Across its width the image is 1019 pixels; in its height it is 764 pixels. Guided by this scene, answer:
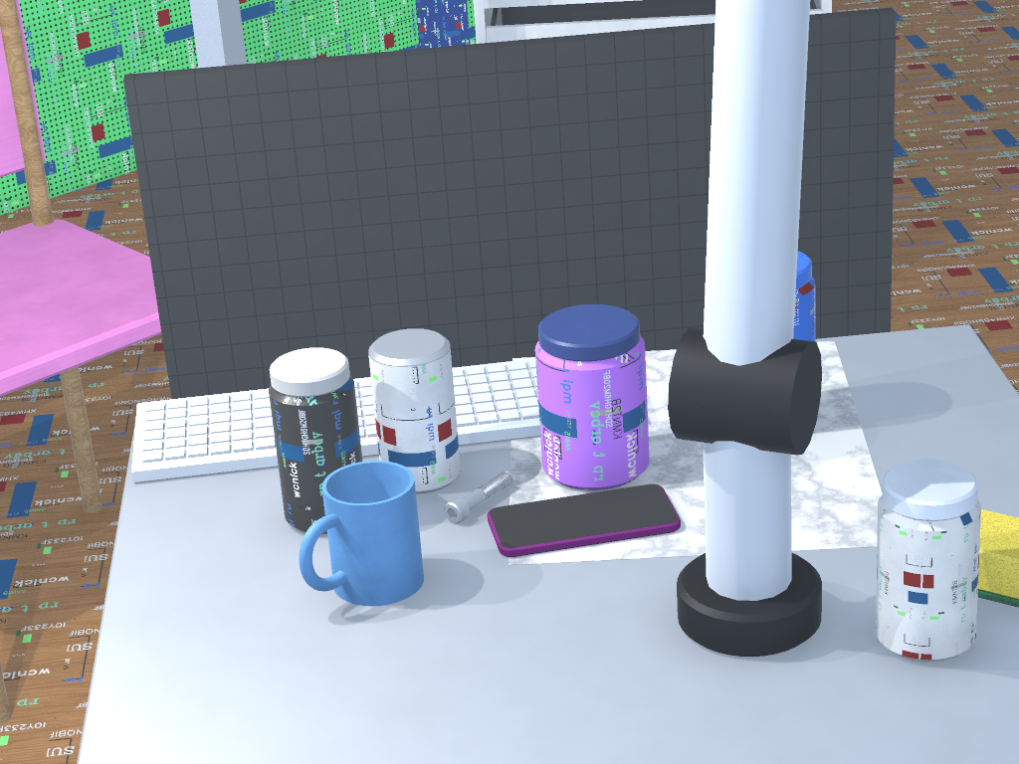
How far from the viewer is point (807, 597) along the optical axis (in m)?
1.450

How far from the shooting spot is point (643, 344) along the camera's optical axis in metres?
1.658

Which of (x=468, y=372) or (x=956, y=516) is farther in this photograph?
(x=468, y=372)

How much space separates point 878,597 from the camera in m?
1.435

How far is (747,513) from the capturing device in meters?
1.420

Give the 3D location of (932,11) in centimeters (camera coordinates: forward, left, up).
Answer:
(514.0, -105.1, 92.0)

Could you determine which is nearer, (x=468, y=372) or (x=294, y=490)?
(x=294, y=490)

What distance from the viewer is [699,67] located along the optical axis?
212.8 cm

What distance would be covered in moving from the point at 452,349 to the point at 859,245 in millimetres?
453

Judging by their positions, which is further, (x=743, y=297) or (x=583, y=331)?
(x=583, y=331)

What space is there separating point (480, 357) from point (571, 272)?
0.454 feet

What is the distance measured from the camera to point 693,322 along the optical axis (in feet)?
7.391

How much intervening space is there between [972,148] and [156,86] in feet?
8.297

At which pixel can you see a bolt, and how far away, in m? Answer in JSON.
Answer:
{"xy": [476, 497], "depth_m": 1.653}

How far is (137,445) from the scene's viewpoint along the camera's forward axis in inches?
69.78

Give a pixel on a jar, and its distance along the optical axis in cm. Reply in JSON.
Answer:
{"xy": [592, 397], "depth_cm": 163.4}

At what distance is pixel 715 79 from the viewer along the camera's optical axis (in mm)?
1348

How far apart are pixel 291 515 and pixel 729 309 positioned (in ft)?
1.464

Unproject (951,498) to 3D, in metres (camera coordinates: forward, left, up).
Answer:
(1.374, -0.293, -0.078)
